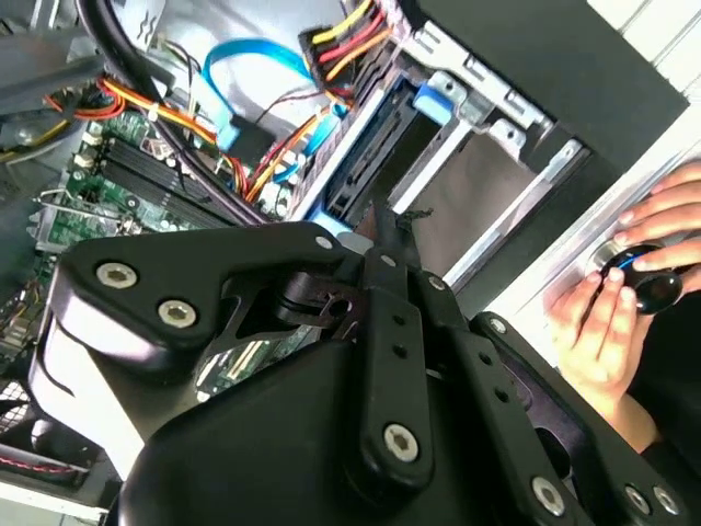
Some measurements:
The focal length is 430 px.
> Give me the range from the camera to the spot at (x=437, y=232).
Close to 30.4cm.
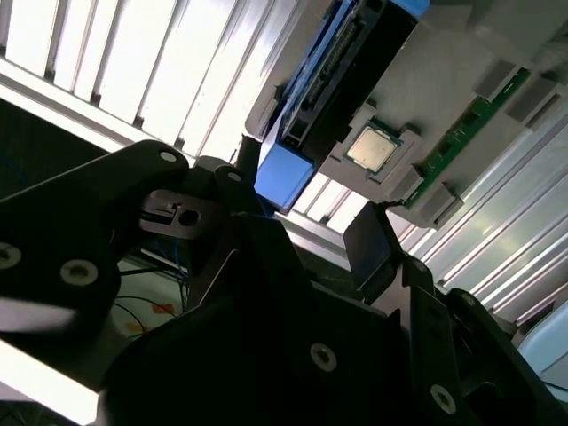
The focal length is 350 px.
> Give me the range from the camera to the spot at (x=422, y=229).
Close to 35.7cm.
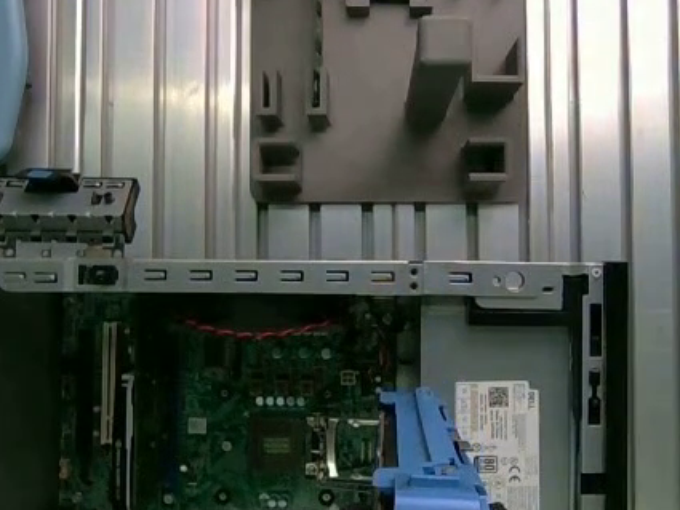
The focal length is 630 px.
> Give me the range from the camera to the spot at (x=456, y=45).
Close to 33.7cm.
